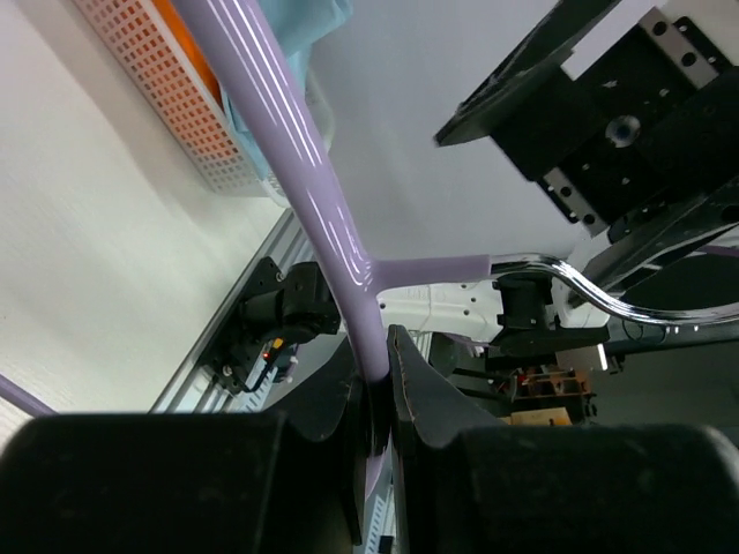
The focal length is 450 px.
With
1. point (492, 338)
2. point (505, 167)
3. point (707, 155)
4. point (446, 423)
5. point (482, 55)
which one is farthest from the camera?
point (505, 167)

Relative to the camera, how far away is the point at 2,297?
34.9cm

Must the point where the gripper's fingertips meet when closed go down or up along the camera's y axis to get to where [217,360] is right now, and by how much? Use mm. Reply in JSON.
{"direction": "down", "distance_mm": 78}

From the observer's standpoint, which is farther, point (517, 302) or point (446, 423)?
point (517, 302)

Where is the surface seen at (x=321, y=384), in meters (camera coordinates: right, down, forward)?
(-0.011, 0.022, 0.093)

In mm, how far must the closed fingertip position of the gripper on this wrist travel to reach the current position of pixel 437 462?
104

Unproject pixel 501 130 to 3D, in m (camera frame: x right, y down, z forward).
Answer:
(0.071, -0.082, 0.252)

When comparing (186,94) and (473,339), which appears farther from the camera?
(473,339)

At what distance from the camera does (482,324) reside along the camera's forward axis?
1.733 ft

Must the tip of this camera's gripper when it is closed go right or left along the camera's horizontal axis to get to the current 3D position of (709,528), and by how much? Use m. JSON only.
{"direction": "right", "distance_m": 0.021}

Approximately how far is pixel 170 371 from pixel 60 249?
0.16 m

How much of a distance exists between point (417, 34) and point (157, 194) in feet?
1.32

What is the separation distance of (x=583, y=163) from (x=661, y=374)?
3845 millimetres

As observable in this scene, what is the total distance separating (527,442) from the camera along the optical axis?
33mm

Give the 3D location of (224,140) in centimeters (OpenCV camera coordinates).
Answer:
(-16.7, -15.2, 49.7)

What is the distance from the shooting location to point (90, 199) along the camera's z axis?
43.0 centimetres

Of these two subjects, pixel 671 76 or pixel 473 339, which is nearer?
pixel 671 76

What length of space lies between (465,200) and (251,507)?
768mm

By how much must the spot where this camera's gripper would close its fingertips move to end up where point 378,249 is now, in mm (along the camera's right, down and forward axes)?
(5, -74, 739)

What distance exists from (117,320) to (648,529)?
0.48m

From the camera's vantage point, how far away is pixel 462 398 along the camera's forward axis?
0.09m

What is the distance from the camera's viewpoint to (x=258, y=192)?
1.791 feet

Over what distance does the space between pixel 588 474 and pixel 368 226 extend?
832 mm

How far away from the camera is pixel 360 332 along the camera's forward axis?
9.0cm

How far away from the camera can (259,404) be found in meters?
0.58

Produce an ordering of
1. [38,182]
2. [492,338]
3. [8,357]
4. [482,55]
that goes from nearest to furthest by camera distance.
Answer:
1. [8,357]
2. [38,182]
3. [492,338]
4. [482,55]

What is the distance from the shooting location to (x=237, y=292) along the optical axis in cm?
59.1
